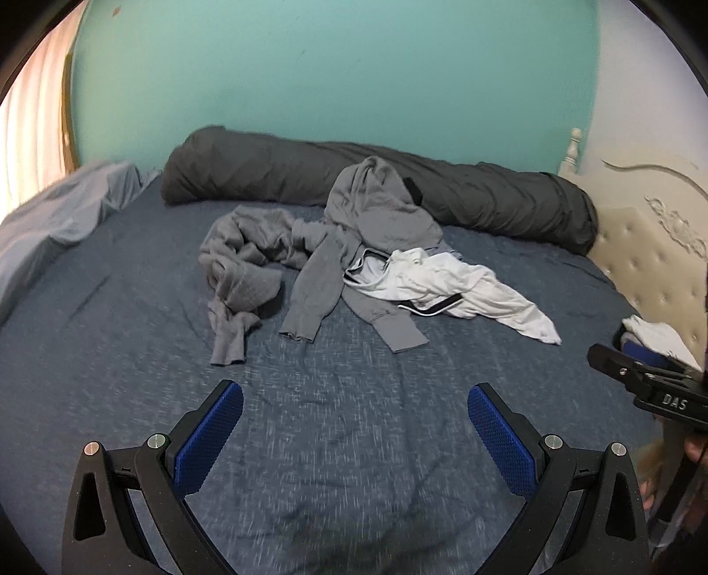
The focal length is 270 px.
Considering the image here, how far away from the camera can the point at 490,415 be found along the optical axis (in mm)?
84

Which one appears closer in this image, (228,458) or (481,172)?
(228,458)

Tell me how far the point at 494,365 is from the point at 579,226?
84.1cm

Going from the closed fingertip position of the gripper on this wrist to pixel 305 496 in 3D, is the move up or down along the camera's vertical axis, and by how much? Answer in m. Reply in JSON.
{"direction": "down", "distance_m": 0.193}

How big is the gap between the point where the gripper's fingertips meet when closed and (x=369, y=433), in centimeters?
24.3

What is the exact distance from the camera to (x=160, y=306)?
1.423ft

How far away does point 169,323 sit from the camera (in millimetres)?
406

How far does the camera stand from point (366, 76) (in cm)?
80.5

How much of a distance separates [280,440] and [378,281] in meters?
0.361

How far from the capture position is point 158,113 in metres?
0.792

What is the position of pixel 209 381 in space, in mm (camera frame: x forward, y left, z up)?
(339, 208, -114)

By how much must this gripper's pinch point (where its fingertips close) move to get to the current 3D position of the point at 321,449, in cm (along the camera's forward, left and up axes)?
(17.2, 4.3, -14.9)

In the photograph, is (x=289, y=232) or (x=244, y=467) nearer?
(x=244, y=467)

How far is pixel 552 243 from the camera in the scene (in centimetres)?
90.6

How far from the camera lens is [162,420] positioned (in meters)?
0.275

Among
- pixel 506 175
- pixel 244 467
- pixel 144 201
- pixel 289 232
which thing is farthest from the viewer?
pixel 506 175

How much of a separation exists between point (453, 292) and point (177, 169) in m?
0.911

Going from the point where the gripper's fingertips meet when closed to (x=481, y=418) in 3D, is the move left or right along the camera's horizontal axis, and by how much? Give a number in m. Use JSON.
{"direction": "right", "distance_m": 0.050}

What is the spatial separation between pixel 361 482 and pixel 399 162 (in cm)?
92.8

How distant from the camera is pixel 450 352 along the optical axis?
17.96 inches

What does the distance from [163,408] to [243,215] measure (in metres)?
0.463

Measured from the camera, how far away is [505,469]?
0.067 metres

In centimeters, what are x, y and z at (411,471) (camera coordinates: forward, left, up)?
(29.3, -7.1, -21.6)

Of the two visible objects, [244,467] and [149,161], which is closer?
[244,467]

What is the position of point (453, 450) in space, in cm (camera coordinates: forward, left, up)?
(31.9, -13.5, -20.6)

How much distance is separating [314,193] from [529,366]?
0.757 metres

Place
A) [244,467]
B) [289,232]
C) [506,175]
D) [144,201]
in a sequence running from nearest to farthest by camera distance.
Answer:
[244,467] < [289,232] < [144,201] < [506,175]
